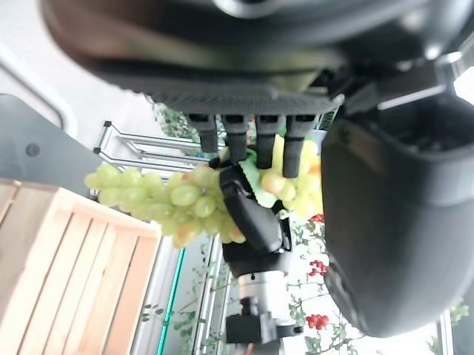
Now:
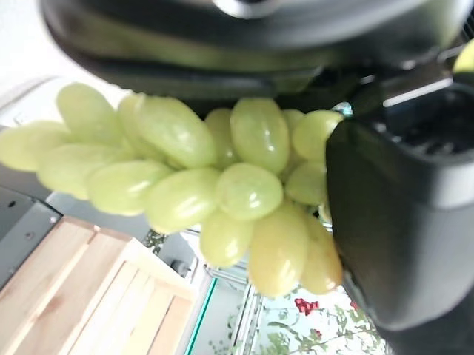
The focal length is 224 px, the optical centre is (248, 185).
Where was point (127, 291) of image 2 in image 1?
[86, 240]
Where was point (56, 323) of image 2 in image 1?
[1, 275]
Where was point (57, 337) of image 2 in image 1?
[6, 287]
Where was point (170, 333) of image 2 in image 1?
[141, 268]
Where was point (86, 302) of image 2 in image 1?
[26, 252]
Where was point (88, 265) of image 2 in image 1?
[18, 220]
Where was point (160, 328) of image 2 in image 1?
[130, 265]
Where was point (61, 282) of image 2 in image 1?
out of view
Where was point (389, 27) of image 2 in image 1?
on the gripper
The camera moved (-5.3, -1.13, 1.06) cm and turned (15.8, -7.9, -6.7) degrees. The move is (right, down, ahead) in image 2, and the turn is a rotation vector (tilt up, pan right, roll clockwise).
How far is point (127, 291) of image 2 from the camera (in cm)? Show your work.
In image 1: (86, 240)
Lens distortion: small
With the camera's turn undone = (86, 240) rotated by (-15.8, 7.9, 6.7) degrees = (108, 285)
Shift in x = 108 − 127 = -19 px
Pixels from centre = 108 − 248 = -140 px
Depth = (focal length × move right − pixels from centre × move ahead) ÷ shift = (224 × (-5.3) − (-140) × 1.06) ÷ (-19) = (-1187.2 − (-148.4)) ÷ (-19) = -1038.8 ÷ (-19) = 54.7 cm
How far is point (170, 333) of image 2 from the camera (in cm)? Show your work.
In image 1: (141, 268)
Lens distortion: small
With the camera's turn undone = (141, 268) rotated by (-15.8, 7.9, 6.7) degrees = (151, 327)
Shift in x = 151 − 170 = -19 px
Pixels from centre = 151 − 248 = -97 px
Depth = (focal length × move right − pixels from centre × move ahead) ÷ shift = (224 × (-5.3) − (-97) × 1.06) ÷ (-19) = (-1187.2 − (-102.82)) ÷ (-19) = -1084.38 ÷ (-19) = 57.1 cm
